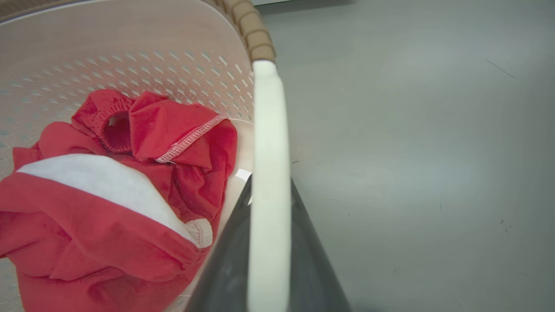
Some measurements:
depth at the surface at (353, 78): 28.1 centimetres
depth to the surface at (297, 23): 31.2 centimetres
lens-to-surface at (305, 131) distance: 31.1 centimetres
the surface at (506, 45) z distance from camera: 32.5 centimetres
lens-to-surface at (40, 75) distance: 18.2 centimetres
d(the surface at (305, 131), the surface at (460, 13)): 35.9 centimetres
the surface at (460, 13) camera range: 35.3 centimetres
